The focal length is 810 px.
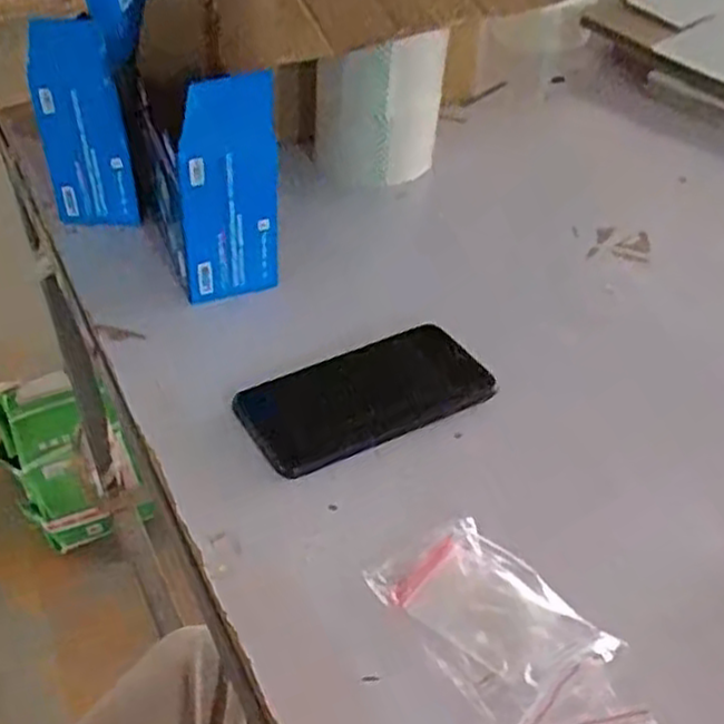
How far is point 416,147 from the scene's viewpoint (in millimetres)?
759

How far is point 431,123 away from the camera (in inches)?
30.03

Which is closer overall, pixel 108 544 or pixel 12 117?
pixel 12 117

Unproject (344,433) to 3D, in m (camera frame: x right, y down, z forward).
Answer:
(-0.012, 0.044, 0.495)

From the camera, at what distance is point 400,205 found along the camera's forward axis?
0.80m

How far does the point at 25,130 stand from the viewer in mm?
835

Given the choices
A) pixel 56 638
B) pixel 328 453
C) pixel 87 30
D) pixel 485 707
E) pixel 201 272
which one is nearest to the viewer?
pixel 485 707

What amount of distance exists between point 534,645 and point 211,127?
1.226 ft

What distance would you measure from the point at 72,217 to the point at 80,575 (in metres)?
0.75

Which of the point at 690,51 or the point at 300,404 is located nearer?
the point at 300,404

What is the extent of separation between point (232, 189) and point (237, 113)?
0.170 feet

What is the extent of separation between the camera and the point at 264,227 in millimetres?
597

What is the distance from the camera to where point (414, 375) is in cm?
51.8

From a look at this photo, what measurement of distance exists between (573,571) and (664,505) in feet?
0.35

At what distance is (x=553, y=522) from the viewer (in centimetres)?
79.5

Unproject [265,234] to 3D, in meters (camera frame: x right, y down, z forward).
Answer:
(-0.073, -0.093, 0.603)

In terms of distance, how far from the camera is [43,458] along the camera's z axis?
4.266 feet

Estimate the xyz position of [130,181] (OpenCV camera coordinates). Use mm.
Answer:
(-197, -152, 684)

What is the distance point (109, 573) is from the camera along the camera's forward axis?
1236mm

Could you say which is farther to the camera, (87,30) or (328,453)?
(87,30)

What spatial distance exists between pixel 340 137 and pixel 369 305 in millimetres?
199

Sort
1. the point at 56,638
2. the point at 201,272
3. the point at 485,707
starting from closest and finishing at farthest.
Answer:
the point at 485,707 < the point at 201,272 < the point at 56,638

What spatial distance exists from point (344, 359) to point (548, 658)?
0.23m
